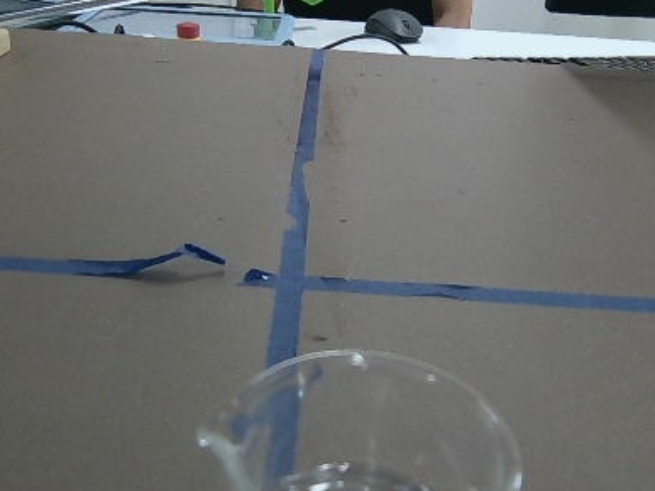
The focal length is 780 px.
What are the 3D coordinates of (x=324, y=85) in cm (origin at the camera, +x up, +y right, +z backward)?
(11.6, -0.2, -56.1)

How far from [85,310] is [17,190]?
0.115m

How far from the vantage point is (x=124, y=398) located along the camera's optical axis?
0.236 metres

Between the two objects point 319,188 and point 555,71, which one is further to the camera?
point 555,71

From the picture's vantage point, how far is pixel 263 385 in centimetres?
24.7

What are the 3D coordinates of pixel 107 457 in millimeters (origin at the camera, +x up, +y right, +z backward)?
(-57, -59, -214)

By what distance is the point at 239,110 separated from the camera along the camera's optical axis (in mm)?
494

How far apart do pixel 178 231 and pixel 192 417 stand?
0.401ft

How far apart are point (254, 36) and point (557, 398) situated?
84.0 cm

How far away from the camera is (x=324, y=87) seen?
1.826ft

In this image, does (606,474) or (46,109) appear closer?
(606,474)

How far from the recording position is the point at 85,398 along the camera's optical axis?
234 mm

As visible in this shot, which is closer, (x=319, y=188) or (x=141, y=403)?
(x=141, y=403)

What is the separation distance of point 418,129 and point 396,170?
0.247 feet

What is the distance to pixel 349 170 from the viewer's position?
1.358 feet

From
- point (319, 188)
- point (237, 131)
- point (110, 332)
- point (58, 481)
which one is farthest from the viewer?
point (237, 131)

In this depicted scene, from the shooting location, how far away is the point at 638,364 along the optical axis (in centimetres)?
27.2

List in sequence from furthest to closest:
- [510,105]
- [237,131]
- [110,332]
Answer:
[510,105] > [237,131] > [110,332]

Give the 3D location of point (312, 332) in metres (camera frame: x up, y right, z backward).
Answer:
(-0.030, -0.005, -0.275)

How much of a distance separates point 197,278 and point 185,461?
99 mm

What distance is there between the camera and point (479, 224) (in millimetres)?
366

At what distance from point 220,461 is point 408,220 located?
175 mm

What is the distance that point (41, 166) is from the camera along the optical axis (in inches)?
15.28
